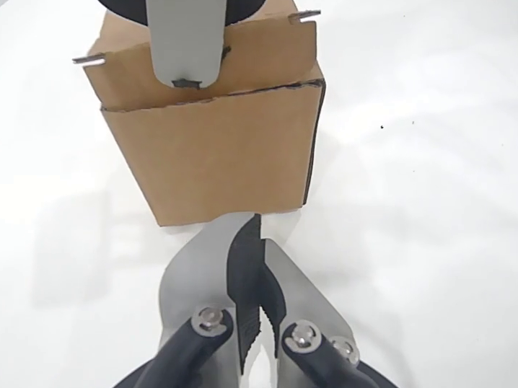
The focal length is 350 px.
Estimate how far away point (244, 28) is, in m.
0.12
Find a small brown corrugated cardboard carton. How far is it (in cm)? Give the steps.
Location: (234, 145)
Endpoints: (111, 132), (324, 83)
Apparent span = √((324 - 111)² + (132 - 83)²) = 219 px
Physical span ≈ 8.7 cm
Depth = focal length × physical span / apparent span = 350 × 8.7 / 219 = 13.9 cm
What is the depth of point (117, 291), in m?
0.18
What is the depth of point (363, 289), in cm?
17.8
